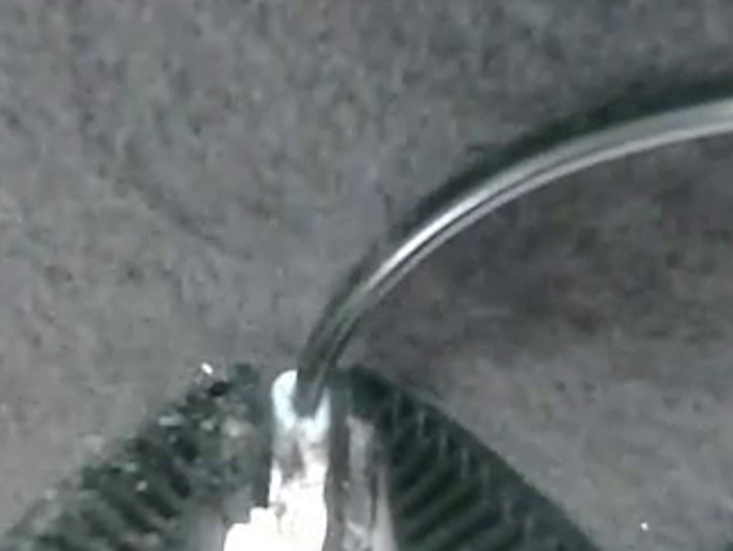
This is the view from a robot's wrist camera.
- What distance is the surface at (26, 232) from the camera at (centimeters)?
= 12.6
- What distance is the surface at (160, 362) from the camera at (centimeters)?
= 14.2
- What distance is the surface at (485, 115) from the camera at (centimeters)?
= 10.3
